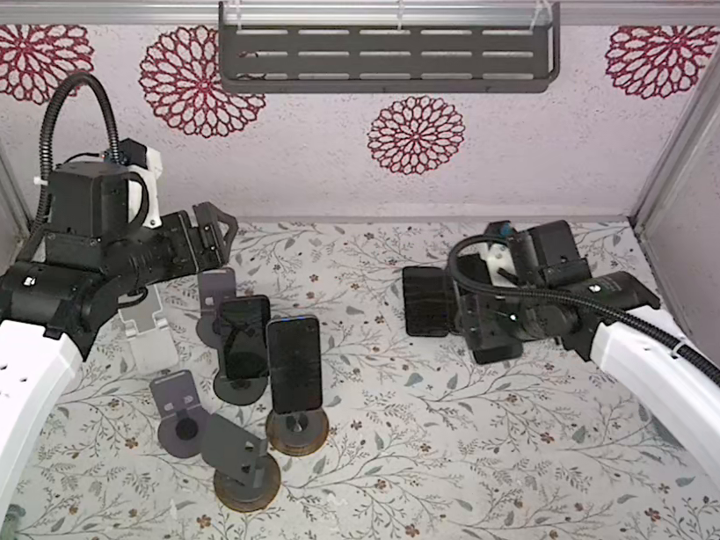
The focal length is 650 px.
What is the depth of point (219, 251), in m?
0.662
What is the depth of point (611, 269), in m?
1.171
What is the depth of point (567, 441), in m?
0.958
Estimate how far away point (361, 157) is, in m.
1.186
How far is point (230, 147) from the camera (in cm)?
116.3
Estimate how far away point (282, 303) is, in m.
1.123
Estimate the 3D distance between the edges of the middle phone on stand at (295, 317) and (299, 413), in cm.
14.3
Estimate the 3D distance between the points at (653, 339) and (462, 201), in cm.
75.0
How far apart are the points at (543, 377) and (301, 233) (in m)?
0.493
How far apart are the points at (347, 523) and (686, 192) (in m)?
0.844
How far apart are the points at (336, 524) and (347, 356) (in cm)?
27.2
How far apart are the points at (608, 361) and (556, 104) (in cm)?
65.9
